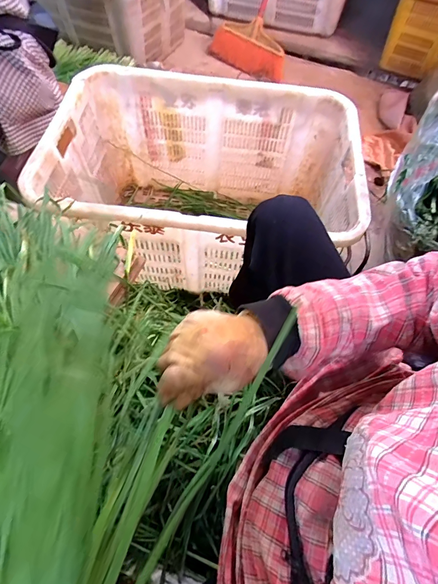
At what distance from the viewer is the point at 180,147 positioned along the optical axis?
0.991 meters

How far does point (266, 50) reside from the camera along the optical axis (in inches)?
54.72

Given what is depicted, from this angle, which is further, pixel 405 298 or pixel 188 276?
pixel 188 276

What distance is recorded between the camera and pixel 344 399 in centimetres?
42.9

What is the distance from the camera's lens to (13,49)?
76.3cm

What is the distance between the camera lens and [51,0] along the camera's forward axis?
1.242 metres

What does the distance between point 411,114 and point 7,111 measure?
4.143 ft

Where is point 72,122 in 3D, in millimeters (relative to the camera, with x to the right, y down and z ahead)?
(-333, -384, 779)

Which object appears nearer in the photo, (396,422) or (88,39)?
(396,422)

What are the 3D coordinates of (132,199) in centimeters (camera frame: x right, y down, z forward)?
(-26.8, -28.8, 106.3)

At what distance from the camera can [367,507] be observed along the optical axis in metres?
0.235

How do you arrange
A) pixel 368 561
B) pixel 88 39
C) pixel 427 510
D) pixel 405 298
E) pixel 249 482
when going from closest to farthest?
pixel 427 510, pixel 368 561, pixel 405 298, pixel 249 482, pixel 88 39

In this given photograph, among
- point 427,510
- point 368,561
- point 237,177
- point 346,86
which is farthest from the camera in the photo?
point 346,86

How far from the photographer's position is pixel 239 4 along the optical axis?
143.6 cm

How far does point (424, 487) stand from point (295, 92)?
853mm

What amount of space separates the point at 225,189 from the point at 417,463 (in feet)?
3.235

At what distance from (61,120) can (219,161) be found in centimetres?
44.4

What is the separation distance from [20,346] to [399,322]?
386mm

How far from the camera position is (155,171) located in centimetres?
105.3

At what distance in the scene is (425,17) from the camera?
4.047 ft

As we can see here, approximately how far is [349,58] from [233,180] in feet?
2.982

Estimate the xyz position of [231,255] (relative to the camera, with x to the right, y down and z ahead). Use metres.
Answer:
(0.027, -0.076, 0.723)

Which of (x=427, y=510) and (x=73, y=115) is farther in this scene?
(x=73, y=115)
